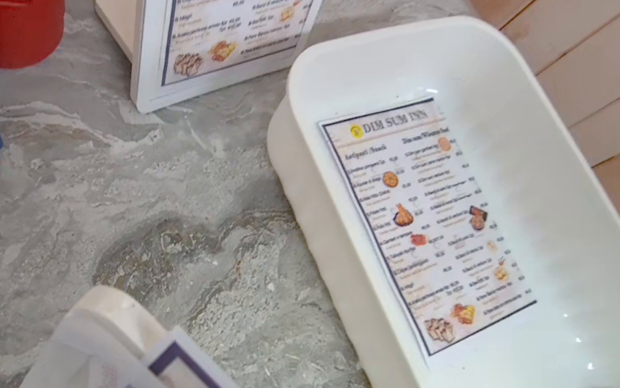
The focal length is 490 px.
<question>What's the camera's distance to the spot at pixel (454, 66)? Use cm. Spell it out.</question>
<answer>Forty-nine centimetres</answer>
<question>How far does the spot at pixel (495, 59) sit from the spot at pixel (454, 66)? Use cm. Spell it out.</question>
<answer>Three centimetres</answer>
<question>Give me the depth of the spot at pixel (495, 59). Use cm. Spell it out.</question>
<answer>Forty-eight centimetres</answer>
<question>The spot at pixel (508, 184) is how far from the spot at pixel (335, 267)? Use cm. Spell it out.</question>
<answer>Twenty-two centimetres</answer>
<question>Work out whether the spot at pixel (217, 10) or the spot at pixel (508, 184) is the more distant one.</question>
<answer>The spot at pixel (508, 184)</answer>
<question>Along the viewing direction, how far away is the spot at pixel (570, 76)? Use cm. Spell it out.</question>
<answer>Sixty-five centimetres</answer>
